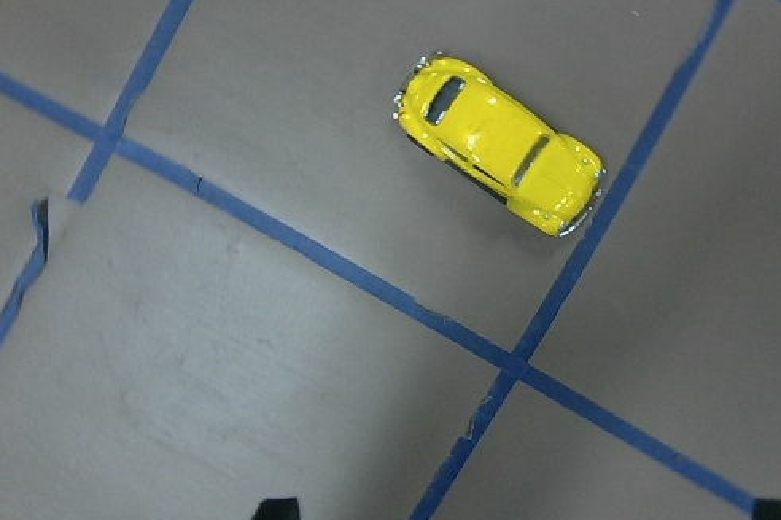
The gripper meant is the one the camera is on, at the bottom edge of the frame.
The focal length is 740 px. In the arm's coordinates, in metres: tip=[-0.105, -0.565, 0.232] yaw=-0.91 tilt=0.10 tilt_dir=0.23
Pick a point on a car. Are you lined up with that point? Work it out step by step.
Car: pixel (452, 112)
Going straight down, the gripper lands at: (472, 350)
Offset right in the picture: about -0.008 m
Offset up in the picture: about 0.120 m
Picture right, in the arm's axes = (cos(yaw), sin(yaw)) = (cos(-0.91), sin(-0.91)) = (0.614, -0.790)
Picture up, in the arm's axes = (-sin(yaw), cos(yaw)) = (0.790, 0.614)
Move = offset right * picture right + offset up * picture up = -0.008 * (0.614, -0.790) + 0.120 * (0.790, 0.614) = (0.090, 0.080) m
Target = tip + move = (-0.105, -0.565) + (0.090, 0.080) = (-0.015, -0.485) m
Length of the move = sqrt(0.090^2 + 0.080^2) = 0.120 m
Lined up (within 0.02 m)? 0.120 >= 0.02, so no
